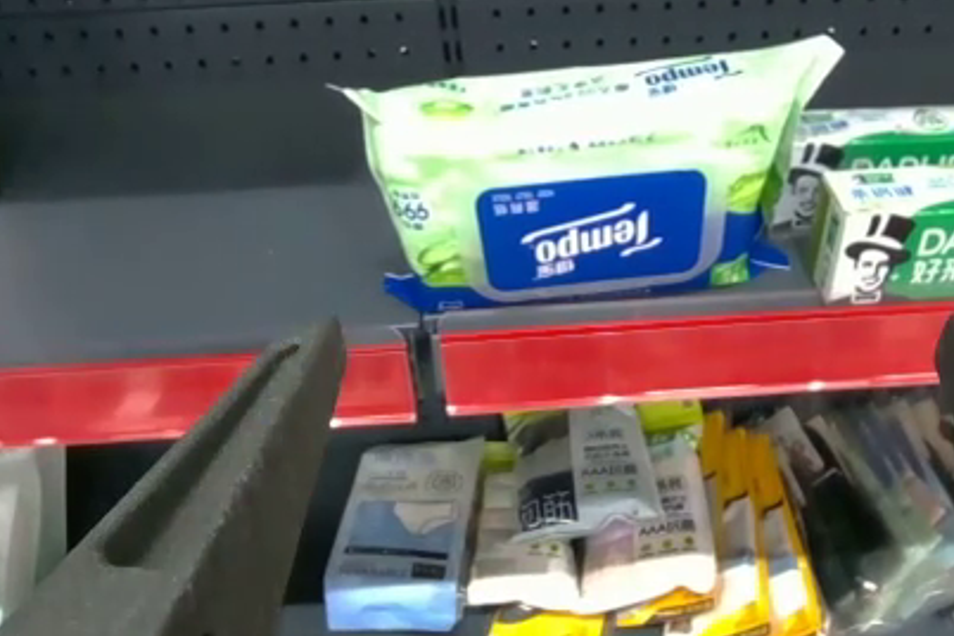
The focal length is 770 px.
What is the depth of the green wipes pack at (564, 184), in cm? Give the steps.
Actual span ≈ 17.6 cm
Edges: (386, 205), (787, 159)
Span in the image = √((787 - 386)² + (205 - 159)²) = 404 px
Depth = focal length · actual span / span in the image = 770 · 17.6 / 404 = 33.5 cm
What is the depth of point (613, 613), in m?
0.754
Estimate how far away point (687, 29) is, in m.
0.563
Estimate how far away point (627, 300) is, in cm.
37.8
